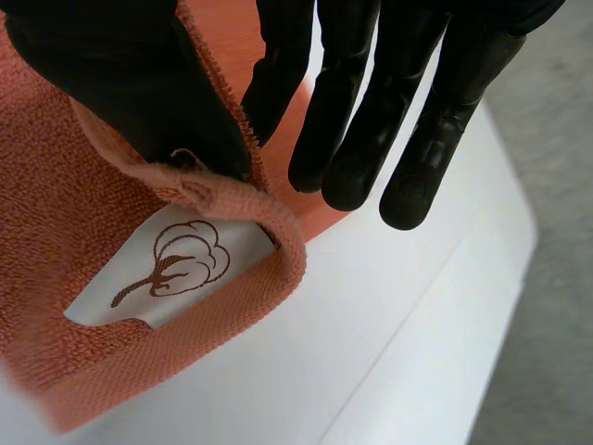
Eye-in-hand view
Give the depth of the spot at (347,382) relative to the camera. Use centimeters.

Around 24.3 centimetres.

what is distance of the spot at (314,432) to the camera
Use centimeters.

Around 21.6 centimetres.

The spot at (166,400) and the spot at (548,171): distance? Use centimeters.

Around 63.8 centimetres.

